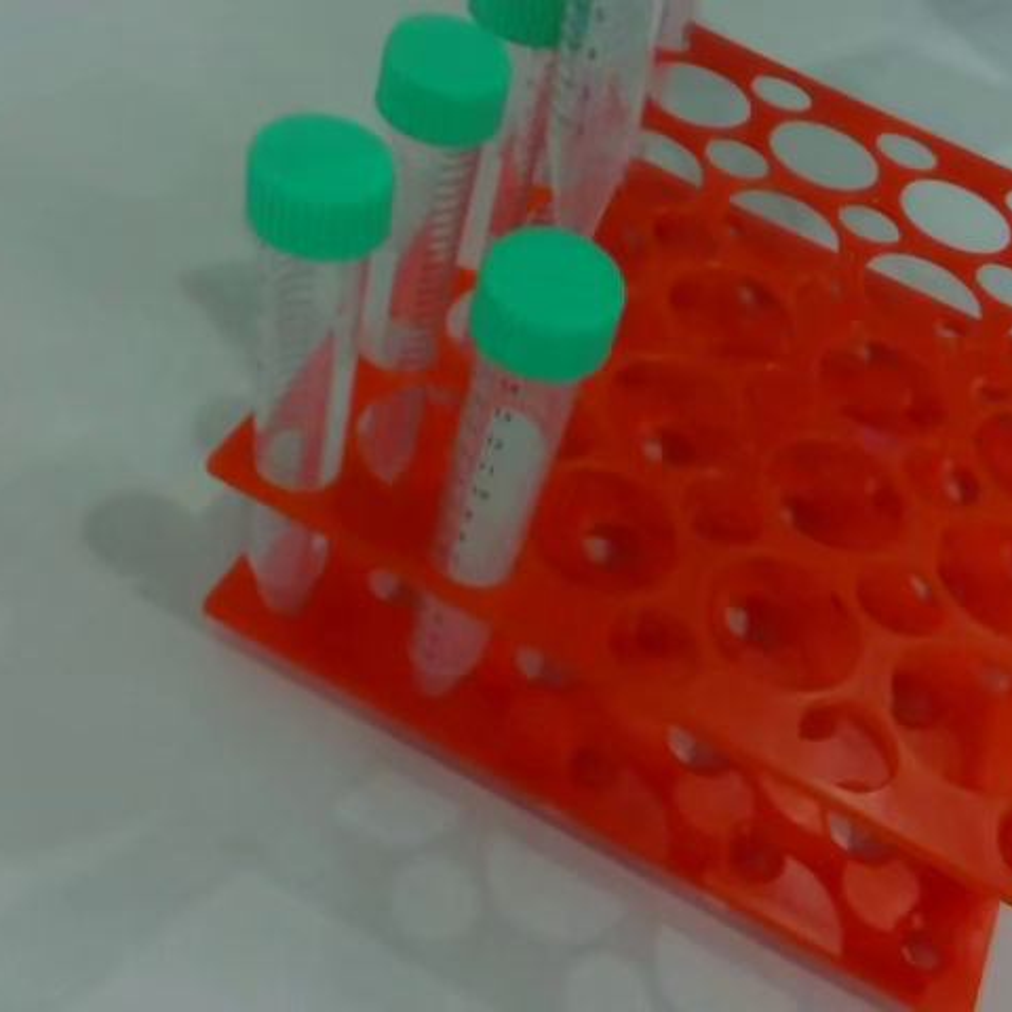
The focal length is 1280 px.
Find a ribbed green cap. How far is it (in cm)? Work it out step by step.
Pixel: (319, 169)
Edges: (247, 188), (393, 188)
Size in the image = 393 - 247 = 146 px
Actual size: about 1.9 cm
Depth = focal length * actual size / size in the image = 1280 * 1.9 / 146 = 16.7 cm
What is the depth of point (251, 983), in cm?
21.3
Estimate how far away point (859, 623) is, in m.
0.213
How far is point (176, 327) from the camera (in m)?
0.299
